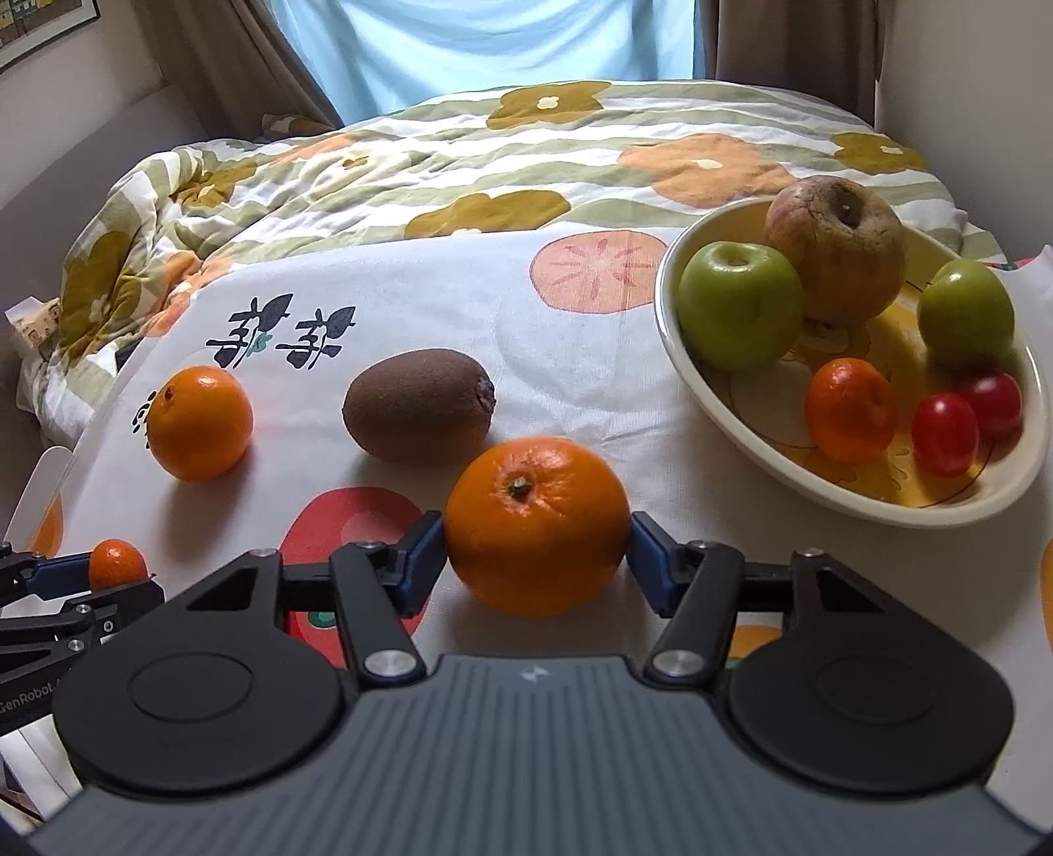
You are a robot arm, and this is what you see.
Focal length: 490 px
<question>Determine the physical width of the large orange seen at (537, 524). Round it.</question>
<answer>About 5 centimetres.</answer>
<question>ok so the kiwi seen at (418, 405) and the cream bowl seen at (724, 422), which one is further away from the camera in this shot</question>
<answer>The kiwi.</answer>
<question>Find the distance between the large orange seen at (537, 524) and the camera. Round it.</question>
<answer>About 12 centimetres.</answer>
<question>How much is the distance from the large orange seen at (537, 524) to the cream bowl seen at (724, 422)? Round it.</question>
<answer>About 7 centimetres.</answer>
